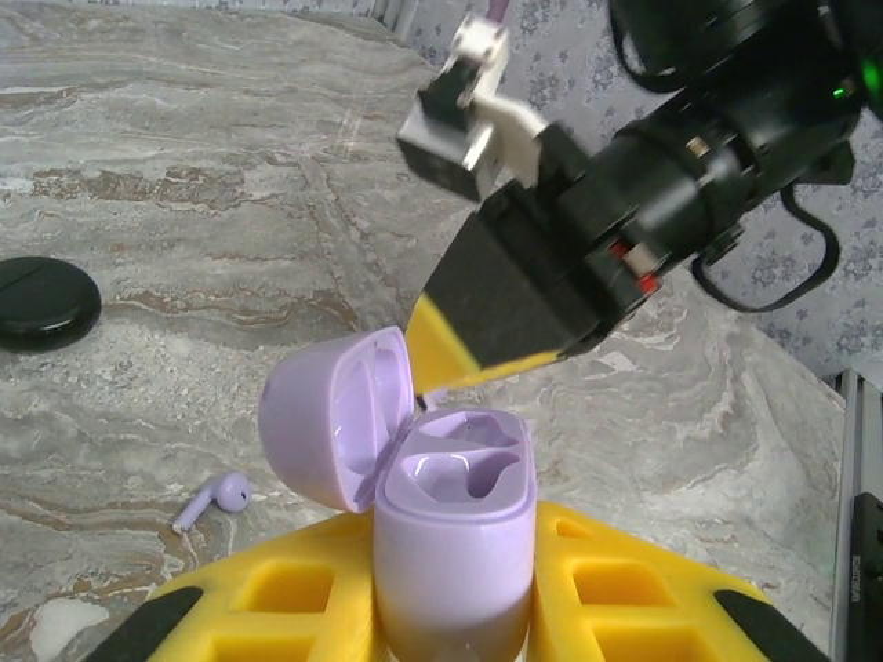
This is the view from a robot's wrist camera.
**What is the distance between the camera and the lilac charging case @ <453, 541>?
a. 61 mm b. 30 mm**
a

